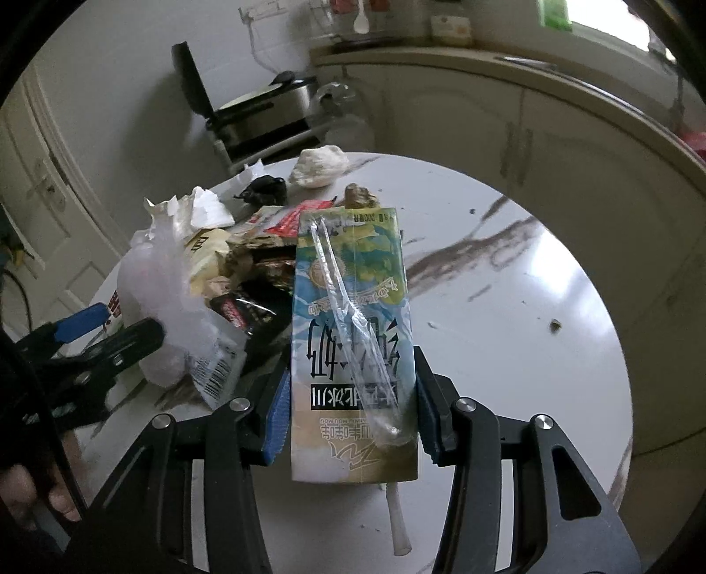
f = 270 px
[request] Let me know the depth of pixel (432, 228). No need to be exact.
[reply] About 20 centimeters.
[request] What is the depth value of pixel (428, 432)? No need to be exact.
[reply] About 7 centimeters.
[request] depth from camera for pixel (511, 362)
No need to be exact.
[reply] About 13 centimeters.
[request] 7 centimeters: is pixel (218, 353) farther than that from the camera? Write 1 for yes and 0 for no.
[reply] 1
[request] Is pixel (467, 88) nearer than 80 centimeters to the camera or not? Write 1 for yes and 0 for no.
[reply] 1
